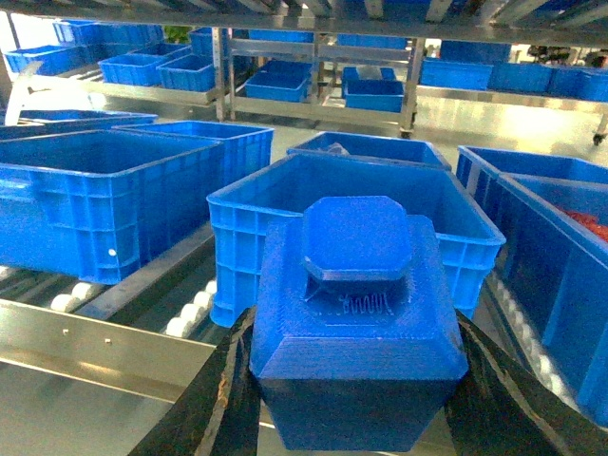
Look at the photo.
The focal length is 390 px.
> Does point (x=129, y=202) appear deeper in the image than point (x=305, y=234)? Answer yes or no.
yes
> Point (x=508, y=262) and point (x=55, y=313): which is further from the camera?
point (x=508, y=262)
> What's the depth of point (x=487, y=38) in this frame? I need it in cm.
about 97.0 cm
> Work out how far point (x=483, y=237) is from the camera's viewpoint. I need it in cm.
about 41.6 cm
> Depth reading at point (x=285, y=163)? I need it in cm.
about 69.0 cm
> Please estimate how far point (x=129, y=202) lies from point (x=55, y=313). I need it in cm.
about 16.3 cm
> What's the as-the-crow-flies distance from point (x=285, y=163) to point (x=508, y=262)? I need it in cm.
about 42.1 cm
